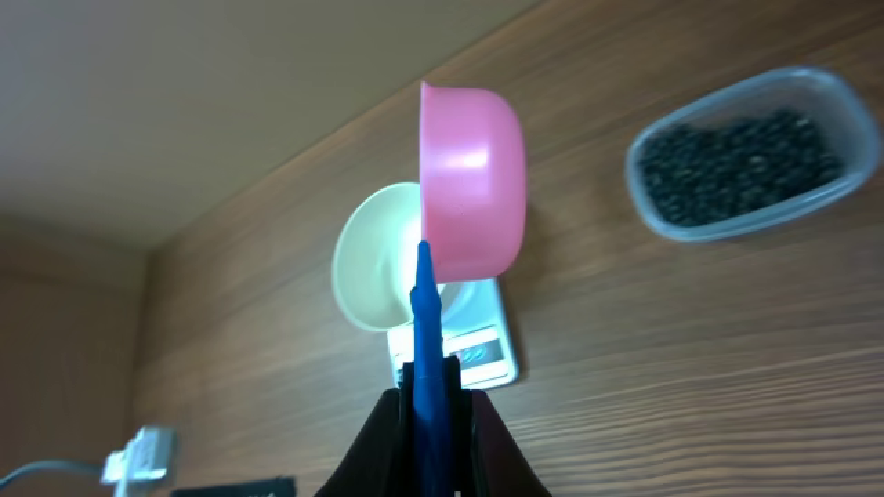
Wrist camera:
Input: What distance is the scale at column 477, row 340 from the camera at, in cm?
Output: Roughly 49.6 centimeters.
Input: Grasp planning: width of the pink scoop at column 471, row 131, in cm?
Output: Roughly 3.4 centimeters.
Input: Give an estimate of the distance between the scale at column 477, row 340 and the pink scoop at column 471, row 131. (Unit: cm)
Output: About 38.5 centimeters apart.
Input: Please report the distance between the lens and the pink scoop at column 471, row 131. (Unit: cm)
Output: The camera is 13.8 centimeters from the pink scoop at column 471, row 131.
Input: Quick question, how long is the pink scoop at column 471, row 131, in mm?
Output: Estimated 63 millimeters.
